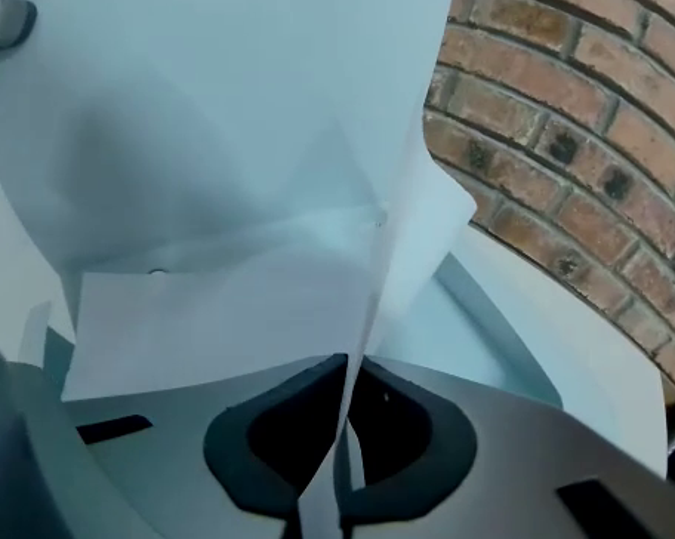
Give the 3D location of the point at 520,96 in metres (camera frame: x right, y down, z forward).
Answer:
(0.202, -0.186, 0.160)

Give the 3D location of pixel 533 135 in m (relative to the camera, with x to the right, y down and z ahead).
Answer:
(0.222, -0.146, 0.174)

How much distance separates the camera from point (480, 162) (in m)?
0.23

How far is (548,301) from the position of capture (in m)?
0.22

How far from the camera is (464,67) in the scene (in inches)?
7.01

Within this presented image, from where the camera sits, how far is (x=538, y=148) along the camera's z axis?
17.9 cm

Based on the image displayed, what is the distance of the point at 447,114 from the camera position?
22.5 cm

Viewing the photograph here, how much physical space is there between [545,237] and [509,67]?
8.34 inches

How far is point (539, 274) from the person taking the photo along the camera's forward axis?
0.806 feet

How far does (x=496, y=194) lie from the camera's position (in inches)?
9.50

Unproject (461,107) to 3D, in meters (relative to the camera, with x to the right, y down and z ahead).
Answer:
(0.151, -0.196, 0.210)

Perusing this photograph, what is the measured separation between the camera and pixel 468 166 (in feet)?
0.81

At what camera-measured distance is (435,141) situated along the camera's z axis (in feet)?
0.84
